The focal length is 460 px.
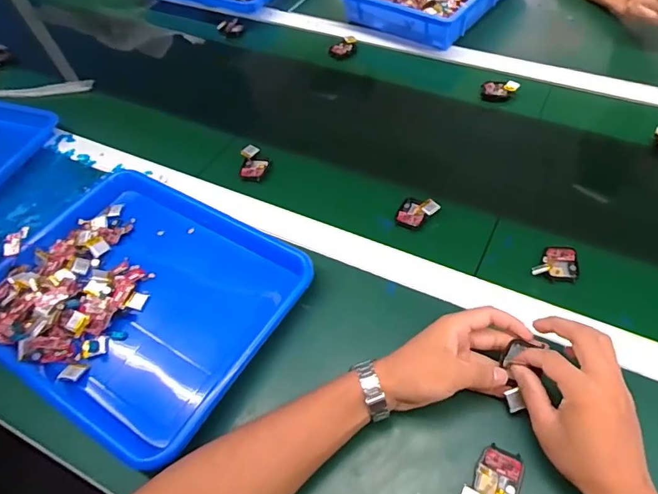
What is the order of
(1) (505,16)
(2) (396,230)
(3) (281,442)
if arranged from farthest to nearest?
(1) (505,16)
(2) (396,230)
(3) (281,442)

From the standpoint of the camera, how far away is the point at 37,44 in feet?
4.419

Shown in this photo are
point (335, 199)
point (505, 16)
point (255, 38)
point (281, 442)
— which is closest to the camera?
point (281, 442)

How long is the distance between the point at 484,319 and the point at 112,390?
0.379m

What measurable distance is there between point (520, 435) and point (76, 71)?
1.398 metres

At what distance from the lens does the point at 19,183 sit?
0.697 meters

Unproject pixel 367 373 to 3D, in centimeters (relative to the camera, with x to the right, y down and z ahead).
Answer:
(3.6, 11.0, 40.2)

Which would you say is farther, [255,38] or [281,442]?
[255,38]

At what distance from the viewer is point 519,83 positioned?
66.6 centimetres

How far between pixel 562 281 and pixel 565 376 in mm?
163

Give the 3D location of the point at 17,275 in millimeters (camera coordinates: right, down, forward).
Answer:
(-344, 31, 574)

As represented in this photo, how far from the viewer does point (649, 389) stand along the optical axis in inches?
16.14

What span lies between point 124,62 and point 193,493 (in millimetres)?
1148

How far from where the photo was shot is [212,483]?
0.372 metres

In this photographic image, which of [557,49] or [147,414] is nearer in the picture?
[147,414]

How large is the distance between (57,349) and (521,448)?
46.9 cm

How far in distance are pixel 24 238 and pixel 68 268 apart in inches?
2.74

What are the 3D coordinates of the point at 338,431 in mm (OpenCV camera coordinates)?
(11, 155, 396)

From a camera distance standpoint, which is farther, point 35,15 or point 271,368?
point 35,15

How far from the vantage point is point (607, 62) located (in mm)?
749

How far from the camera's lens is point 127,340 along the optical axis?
1.746 feet

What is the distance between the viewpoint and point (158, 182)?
657mm

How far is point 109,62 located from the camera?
47.78 inches
